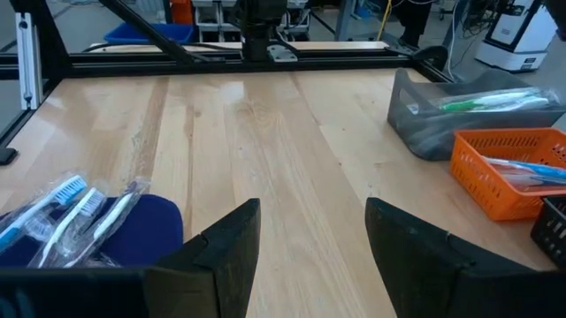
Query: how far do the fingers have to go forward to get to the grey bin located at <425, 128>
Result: 27.5 cm
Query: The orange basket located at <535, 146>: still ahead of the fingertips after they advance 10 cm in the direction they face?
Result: Yep
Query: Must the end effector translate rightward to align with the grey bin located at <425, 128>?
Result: Yep
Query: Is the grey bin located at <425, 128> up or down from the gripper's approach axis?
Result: Down
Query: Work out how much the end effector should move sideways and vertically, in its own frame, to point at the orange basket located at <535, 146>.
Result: 32.8 cm right, then 6.1 cm down
